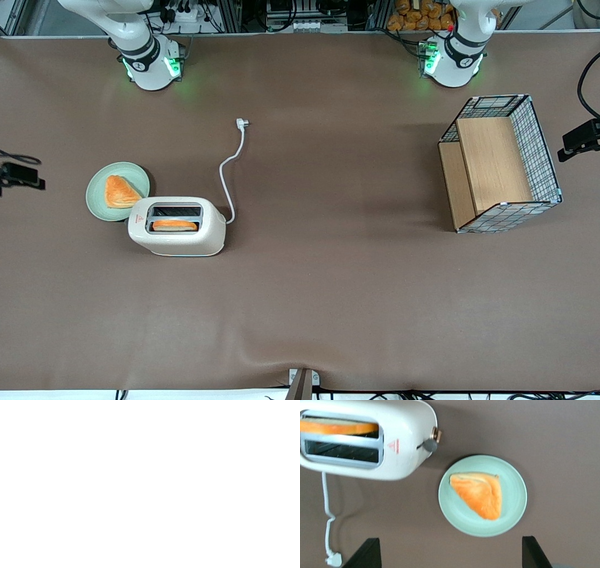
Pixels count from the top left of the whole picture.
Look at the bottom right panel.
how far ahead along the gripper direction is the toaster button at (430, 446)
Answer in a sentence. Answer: The approach depth from the fingertips to the toaster button at (430, 446) is about 266 millimetres.
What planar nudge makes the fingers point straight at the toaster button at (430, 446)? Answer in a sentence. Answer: The sideways and vertical offset from the gripper's axis to the toaster button at (430, 446) is 57 millimetres to the left and 31 millimetres up.
